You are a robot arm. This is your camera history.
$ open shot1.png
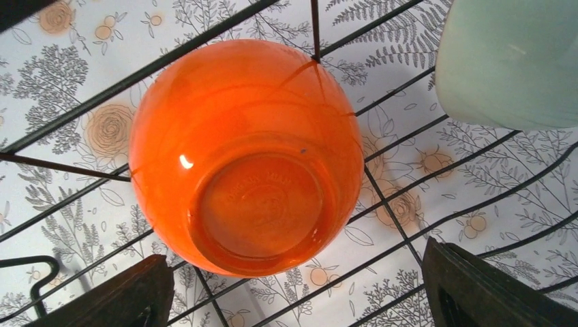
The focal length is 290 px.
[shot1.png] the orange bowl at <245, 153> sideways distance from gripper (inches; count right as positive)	-0.7
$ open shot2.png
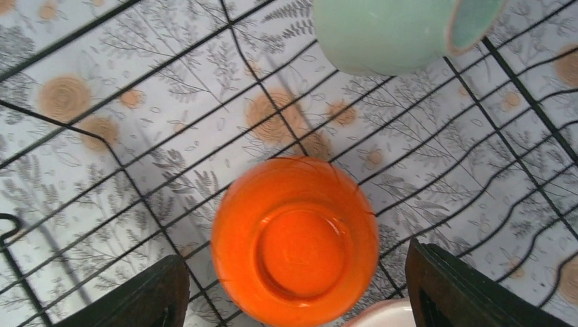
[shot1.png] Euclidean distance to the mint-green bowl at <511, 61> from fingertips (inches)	4.3
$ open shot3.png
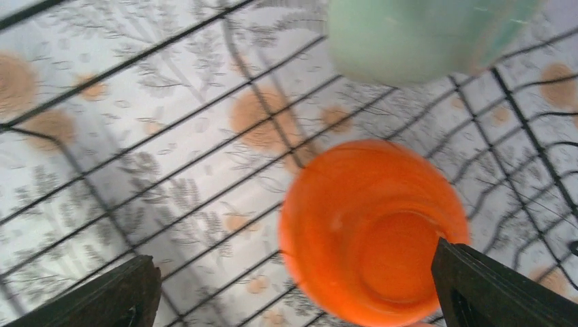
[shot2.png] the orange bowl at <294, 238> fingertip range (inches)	2.4
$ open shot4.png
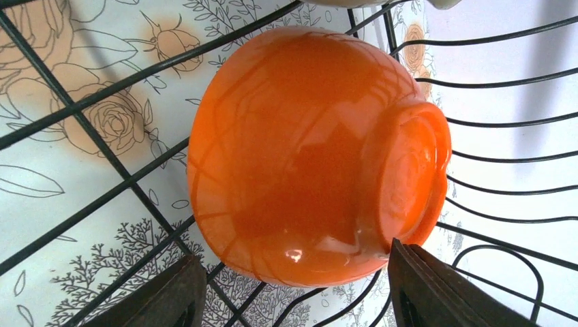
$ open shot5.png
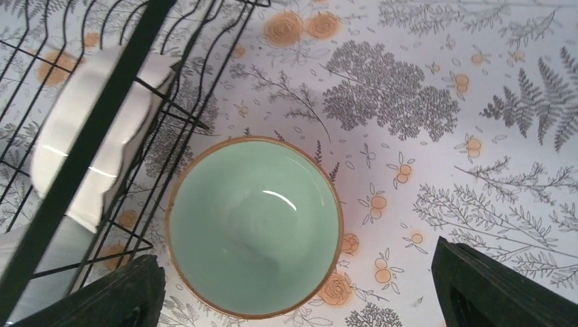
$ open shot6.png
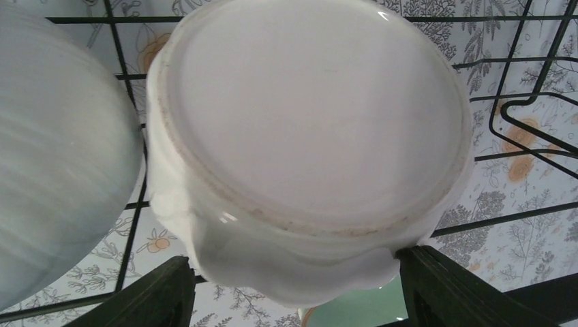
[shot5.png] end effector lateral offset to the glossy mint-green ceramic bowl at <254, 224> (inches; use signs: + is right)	-1.4
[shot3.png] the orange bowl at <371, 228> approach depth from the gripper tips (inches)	1.8
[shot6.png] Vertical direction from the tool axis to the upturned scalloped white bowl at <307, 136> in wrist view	up
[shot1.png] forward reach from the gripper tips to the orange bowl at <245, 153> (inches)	0.7
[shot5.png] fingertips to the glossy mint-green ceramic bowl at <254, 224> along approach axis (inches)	4.9
